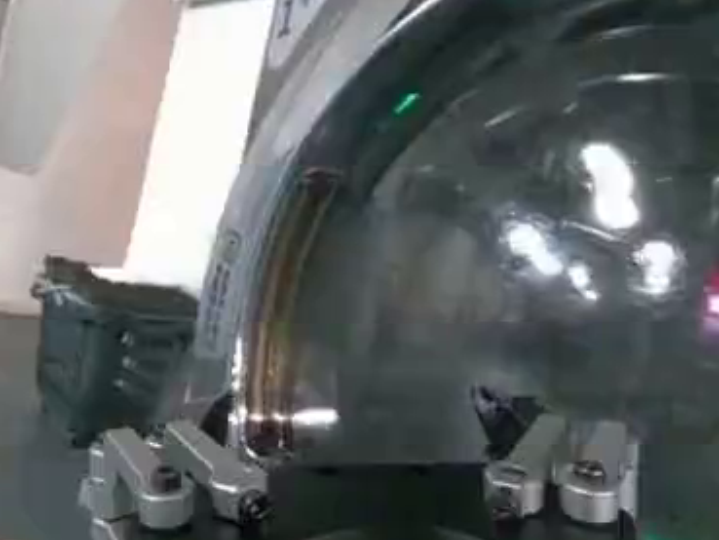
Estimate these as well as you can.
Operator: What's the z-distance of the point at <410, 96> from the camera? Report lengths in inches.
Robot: 16.1 in.
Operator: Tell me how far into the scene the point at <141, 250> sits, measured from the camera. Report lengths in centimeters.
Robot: 236.3 cm.
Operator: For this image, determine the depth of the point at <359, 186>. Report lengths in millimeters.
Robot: 439 mm.
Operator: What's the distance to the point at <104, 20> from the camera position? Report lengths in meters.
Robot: 1.630 m.
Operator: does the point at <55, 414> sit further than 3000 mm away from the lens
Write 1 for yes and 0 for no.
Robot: 0
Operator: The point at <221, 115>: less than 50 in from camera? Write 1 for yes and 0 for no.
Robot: 0
